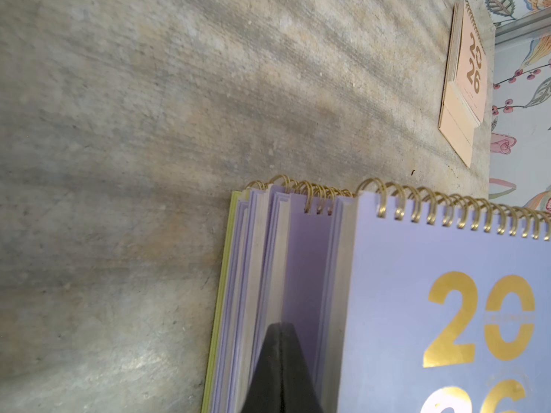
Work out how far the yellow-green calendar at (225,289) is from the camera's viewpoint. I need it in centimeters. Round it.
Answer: Approx. 14 centimeters.
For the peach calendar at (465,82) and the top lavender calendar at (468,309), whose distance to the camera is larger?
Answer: The peach calendar.
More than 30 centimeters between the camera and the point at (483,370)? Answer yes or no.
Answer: No.
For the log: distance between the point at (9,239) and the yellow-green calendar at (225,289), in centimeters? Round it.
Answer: Approx. 9 centimeters.
